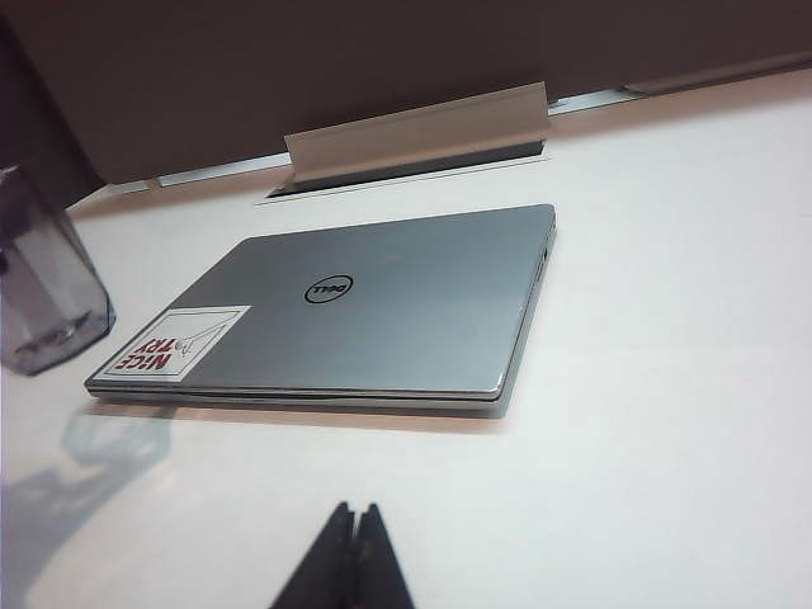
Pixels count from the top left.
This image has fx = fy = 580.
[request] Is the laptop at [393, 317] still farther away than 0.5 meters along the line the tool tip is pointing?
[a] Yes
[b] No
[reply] [b] No
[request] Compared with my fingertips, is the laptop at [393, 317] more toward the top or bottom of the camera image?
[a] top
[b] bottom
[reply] [a] top
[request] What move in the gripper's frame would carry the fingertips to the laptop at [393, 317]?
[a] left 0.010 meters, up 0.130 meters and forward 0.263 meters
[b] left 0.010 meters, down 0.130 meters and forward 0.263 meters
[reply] [b] left 0.010 meters, down 0.130 meters and forward 0.263 meters
